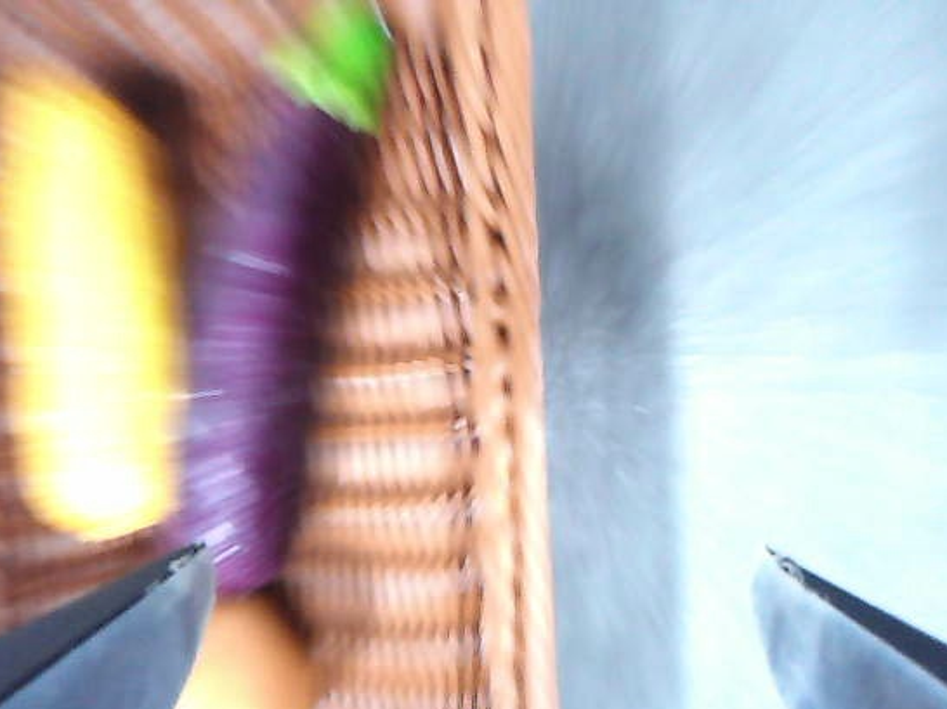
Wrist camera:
Based on the wrist camera, what up or down move of the end effector aligns it with the yellow corn cob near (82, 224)?
(a) up 1.7 in
(b) down 1.7 in
Answer: a
What's the left-right and up-down distance between where the gripper is pointing and the basket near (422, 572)?
(a) left 0.9 in and up 2.4 in
(b) left 0.9 in and down 2.4 in
(c) right 0.9 in and up 2.4 in
(d) right 0.9 in and down 2.4 in
Answer: b
How far to the left or right of where the gripper is pointing is the yellow corn cob?
(a) right 4.5 in
(b) left 4.5 in
Answer: b
